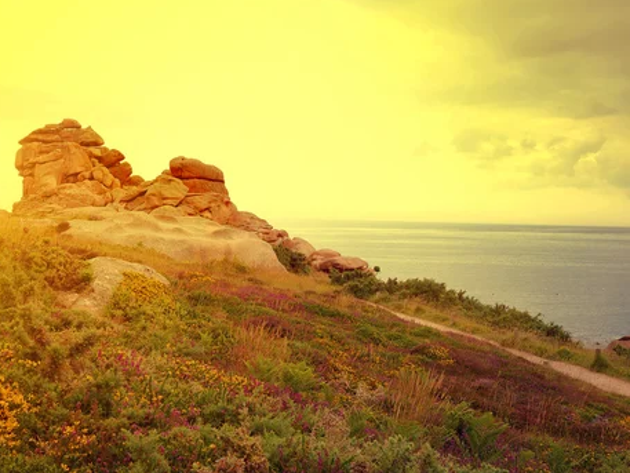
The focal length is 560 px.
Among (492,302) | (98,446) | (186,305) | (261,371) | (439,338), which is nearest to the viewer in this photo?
(98,446)

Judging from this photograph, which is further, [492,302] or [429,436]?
[492,302]

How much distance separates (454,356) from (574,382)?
5.42 meters

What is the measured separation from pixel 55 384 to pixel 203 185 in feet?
159

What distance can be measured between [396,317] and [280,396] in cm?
1807

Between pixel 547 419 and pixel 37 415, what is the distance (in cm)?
1140

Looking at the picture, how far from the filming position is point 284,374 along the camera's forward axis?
9474mm

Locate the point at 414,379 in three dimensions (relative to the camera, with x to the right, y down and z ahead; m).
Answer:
(2.16, 3.14, 12.22)

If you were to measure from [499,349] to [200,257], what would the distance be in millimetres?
16653

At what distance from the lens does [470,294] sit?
67022 millimetres

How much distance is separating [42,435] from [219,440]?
6.29 feet

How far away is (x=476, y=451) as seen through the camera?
8.07 metres

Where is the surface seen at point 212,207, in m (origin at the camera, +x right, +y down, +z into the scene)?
(-9.66, -2.72, 52.05)

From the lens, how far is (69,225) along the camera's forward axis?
105 ft

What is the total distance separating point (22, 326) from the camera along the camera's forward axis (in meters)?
7.95

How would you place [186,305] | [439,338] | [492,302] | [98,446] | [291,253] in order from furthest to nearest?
[492,302] > [291,253] > [439,338] > [186,305] > [98,446]

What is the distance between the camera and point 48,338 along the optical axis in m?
7.57

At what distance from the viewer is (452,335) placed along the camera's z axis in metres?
24.6

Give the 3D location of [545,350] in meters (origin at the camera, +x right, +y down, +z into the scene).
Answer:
(11.70, 5.85, 28.95)

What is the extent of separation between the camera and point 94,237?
27900mm

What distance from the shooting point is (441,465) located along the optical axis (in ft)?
18.4

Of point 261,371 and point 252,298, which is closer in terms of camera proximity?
point 261,371

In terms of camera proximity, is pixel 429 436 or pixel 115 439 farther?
pixel 429 436
